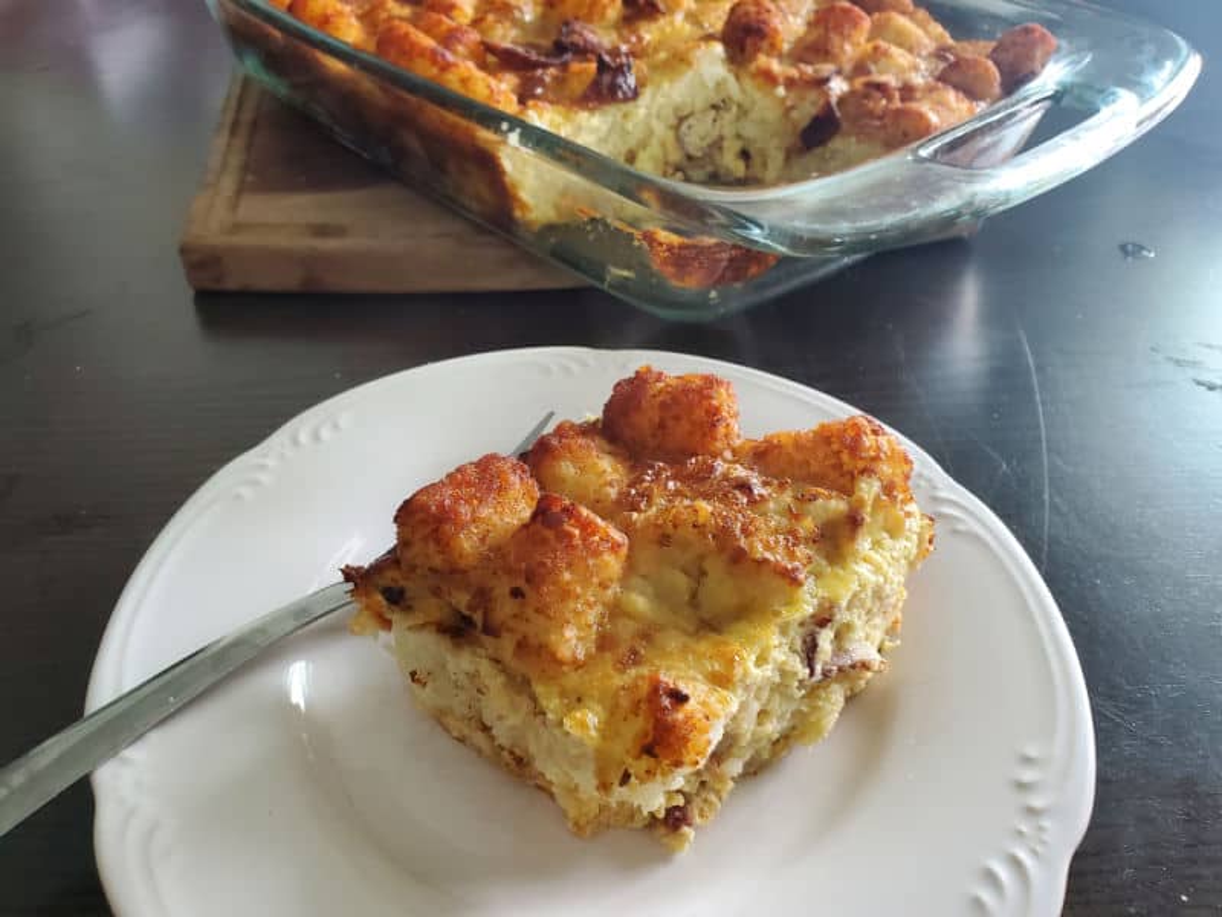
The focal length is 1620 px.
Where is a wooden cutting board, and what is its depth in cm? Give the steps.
Position in the image: (330, 219)
Opposite edges: (205, 182), (578, 283)
Size in the image = √((578 - 205)² + (283 - 182)²) = 386 px
Real size ≈ 11.8 cm
Distance from the camera = focal length · real size / size in the image = 1620 · 11.8 / 386 = 49.5 cm
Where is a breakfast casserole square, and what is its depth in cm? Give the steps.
Position in the image: (651, 596)
Opposite edges: (399, 661), (931, 528)
Size in the image = √((931 - 399)² + (661 - 528)²) = 548 px
Real size ≈ 11.5 cm
Distance from the camera = focal length · real size / size in the image = 1620 · 11.5 / 548 = 34.0 cm
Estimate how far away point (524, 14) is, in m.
0.551
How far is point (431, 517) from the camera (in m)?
0.342
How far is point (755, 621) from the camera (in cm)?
33.5
